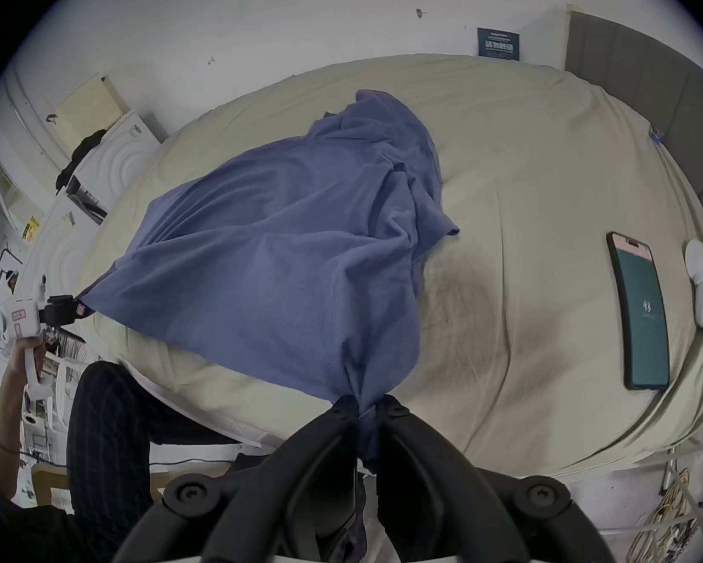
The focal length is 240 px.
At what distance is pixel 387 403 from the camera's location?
9.5 cm

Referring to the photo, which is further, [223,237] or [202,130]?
[202,130]

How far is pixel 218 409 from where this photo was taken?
0.622 feet

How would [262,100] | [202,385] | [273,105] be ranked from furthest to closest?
[262,100]
[273,105]
[202,385]

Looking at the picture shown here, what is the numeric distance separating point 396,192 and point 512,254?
0.12m

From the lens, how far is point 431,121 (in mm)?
298

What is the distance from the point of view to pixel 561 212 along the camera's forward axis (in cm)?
18.0

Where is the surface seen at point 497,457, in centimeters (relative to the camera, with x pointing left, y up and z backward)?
(-9.9, -12.0, -11.4)

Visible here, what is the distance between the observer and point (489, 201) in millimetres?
207

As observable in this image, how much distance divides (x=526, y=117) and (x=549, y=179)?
16.6 centimetres

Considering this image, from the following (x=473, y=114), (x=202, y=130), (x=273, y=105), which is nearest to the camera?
(x=473, y=114)

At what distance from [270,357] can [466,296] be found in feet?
0.54

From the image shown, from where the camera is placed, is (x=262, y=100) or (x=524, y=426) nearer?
(x=524, y=426)

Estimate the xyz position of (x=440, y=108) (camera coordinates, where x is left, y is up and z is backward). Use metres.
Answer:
(-0.140, 0.288, -0.314)

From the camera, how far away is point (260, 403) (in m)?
0.18

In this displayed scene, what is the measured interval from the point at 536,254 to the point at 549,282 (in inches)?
1.10

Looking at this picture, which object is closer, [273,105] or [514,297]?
[514,297]

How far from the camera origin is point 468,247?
191mm

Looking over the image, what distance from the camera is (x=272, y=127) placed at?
16.85 inches

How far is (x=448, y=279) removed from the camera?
183 millimetres

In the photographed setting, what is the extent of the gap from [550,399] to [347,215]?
23.3 cm

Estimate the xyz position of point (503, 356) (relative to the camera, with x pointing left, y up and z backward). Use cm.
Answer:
(-10.9, -5.3, -14.4)

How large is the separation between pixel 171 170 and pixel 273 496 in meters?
0.84
